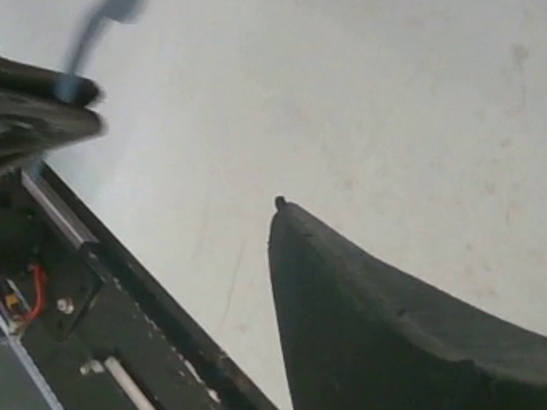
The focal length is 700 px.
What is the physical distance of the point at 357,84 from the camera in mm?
474

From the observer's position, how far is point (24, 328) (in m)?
0.611

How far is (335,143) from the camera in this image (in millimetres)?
478

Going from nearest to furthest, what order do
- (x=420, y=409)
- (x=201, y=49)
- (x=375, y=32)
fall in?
(x=420, y=409) → (x=375, y=32) → (x=201, y=49)

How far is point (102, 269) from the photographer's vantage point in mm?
573

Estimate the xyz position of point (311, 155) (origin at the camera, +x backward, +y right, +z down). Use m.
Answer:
(-0.487, 0.023, -0.035)

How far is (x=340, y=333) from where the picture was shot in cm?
10.4

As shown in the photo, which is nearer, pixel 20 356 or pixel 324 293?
pixel 324 293

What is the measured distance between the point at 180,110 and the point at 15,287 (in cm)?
23.4

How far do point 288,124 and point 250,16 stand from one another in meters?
0.093

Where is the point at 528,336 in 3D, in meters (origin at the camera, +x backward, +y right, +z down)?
(-0.089, 0.028, 0.015)

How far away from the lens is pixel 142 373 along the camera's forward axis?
21.36 inches

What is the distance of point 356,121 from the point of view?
0.472 metres

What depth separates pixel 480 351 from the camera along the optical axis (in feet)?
0.264

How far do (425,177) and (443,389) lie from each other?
38.2cm

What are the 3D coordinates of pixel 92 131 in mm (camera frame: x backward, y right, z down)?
(-271, -73, -29)

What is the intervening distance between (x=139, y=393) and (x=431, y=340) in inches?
19.32

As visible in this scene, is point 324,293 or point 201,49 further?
point 201,49

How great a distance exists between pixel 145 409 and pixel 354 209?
0.223 m

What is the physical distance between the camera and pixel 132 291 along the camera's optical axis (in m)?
0.557

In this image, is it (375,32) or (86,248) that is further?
(86,248)

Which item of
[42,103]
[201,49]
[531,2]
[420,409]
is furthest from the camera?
[201,49]

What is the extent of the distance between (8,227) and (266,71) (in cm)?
26.2
